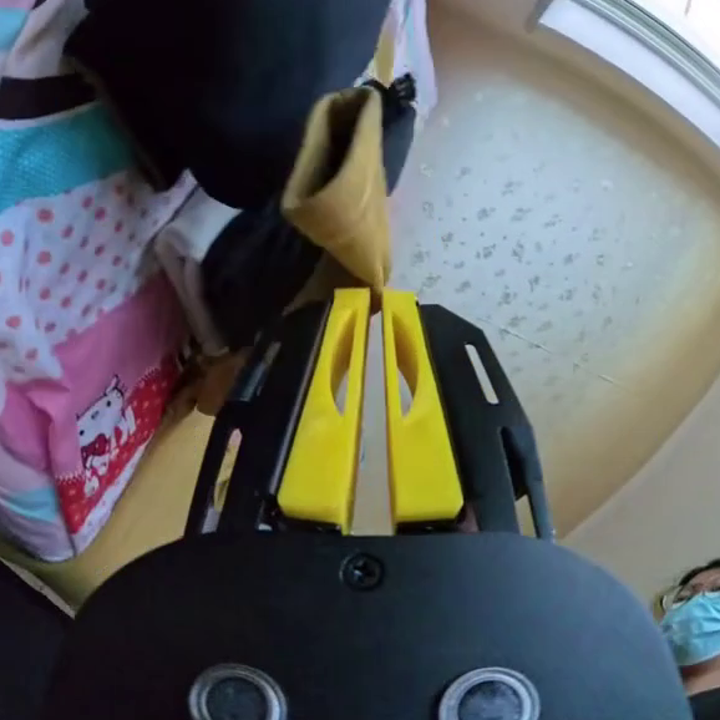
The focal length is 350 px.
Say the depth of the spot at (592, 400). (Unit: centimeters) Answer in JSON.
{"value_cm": 220.2}
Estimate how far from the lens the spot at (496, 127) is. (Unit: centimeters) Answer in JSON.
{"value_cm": 153.8}
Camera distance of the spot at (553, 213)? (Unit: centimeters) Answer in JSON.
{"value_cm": 169.8}
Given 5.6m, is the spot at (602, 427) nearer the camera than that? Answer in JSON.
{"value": true}
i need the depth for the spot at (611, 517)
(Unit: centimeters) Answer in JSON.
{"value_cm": 227.5}
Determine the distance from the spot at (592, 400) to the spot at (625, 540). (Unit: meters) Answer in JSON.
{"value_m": 1.120}
